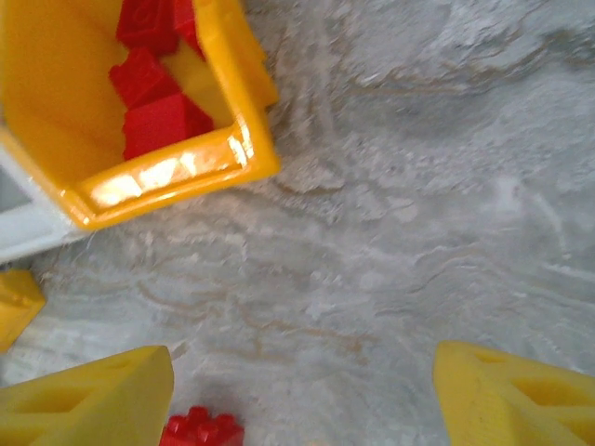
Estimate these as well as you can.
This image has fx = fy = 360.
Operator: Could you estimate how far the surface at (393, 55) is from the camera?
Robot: About 19.7 cm.
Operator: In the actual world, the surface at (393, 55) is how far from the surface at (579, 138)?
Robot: 9.8 cm
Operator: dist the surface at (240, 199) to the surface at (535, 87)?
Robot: approx 15.9 cm
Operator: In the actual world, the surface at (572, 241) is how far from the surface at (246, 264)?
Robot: Around 15.3 cm.
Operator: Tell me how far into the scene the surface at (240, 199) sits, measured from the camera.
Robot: Looks like 20.9 cm.
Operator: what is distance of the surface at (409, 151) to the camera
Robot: Close to 18.3 cm.
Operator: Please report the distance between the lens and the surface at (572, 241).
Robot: 15.4 cm, roughly.
